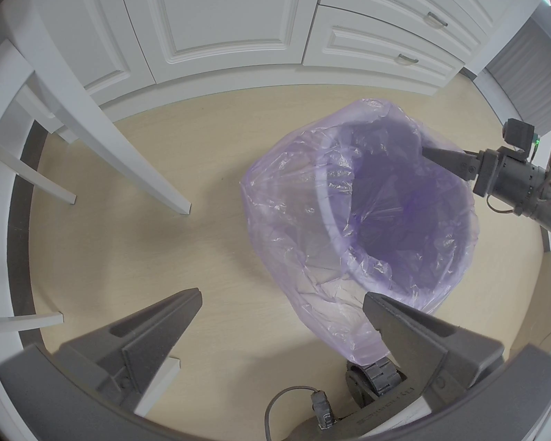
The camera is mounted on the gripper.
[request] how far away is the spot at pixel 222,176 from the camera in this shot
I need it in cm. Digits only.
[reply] 39.2
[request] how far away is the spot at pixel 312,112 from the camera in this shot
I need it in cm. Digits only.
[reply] 46.6
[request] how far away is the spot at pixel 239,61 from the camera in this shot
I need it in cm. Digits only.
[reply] 35.3
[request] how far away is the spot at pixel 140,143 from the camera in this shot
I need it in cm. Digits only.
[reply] 39.1
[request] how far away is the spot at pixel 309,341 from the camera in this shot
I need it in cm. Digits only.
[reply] 33.1
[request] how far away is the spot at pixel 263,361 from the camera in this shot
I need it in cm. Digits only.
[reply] 31.4
